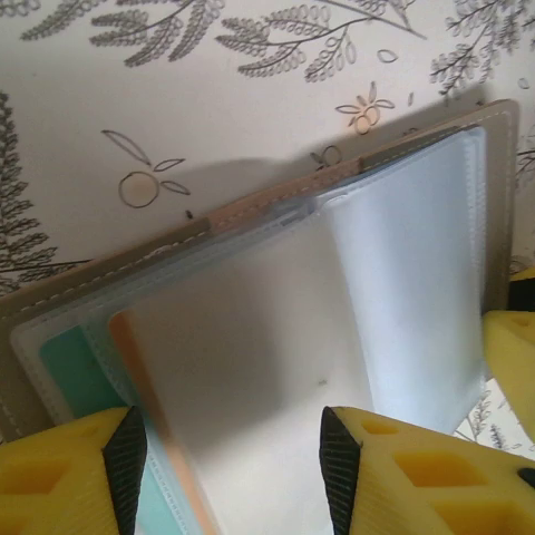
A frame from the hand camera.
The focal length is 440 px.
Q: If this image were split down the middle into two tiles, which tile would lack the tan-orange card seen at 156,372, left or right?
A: Right
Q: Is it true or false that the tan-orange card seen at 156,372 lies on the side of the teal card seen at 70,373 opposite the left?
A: True
